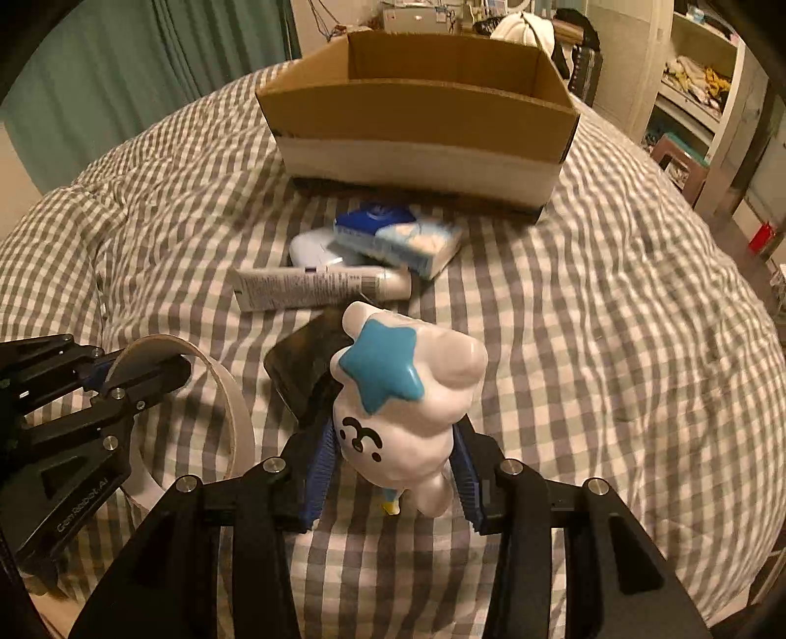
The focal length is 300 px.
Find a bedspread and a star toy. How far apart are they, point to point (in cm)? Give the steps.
Bedspread: pixel (613, 320), depth ≈ 17.2 cm
Star toy: pixel (405, 392), depth ≈ 7.8 cm
Difference across the image ≈ 15.4 cm
Depth difference = 17.2 − 7.8 = 9.4 cm
Total distance = √(difference across the image² + depth difference²) = √(15.4² + 9.4²) = 18.0 cm
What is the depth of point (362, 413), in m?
0.088
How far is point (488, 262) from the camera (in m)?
0.191
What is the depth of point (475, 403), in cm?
15.1
